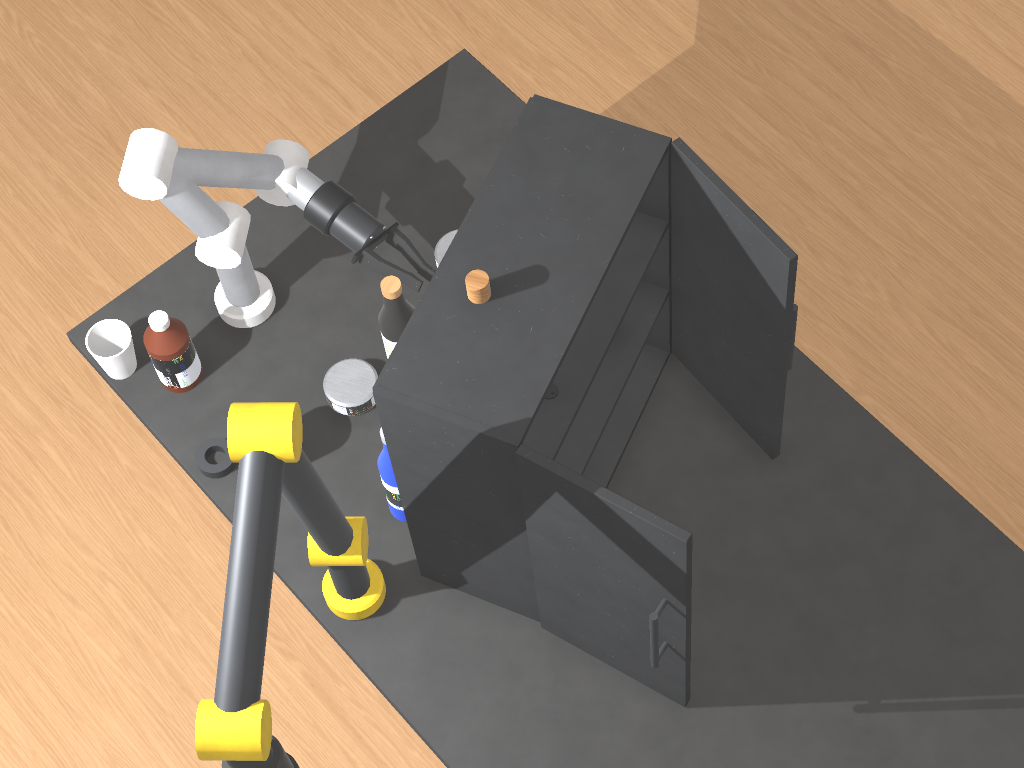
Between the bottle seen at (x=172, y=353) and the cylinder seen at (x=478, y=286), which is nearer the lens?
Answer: The cylinder.
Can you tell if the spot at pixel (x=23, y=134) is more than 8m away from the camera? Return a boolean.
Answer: False
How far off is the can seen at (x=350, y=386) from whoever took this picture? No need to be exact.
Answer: ~3.1m.
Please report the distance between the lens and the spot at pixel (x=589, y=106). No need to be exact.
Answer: ~4.4m.
